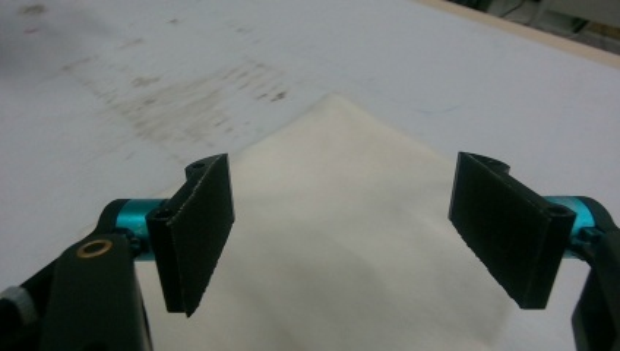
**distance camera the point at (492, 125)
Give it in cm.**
Its depth is about 24.8 cm.

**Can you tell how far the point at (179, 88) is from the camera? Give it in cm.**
26.4 cm or so.

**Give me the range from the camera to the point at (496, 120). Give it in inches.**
About 9.9 in.

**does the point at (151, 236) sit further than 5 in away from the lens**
No.

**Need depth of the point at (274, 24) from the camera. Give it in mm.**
Somewhere near 349 mm.

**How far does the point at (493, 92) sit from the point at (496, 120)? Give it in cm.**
4.0 cm

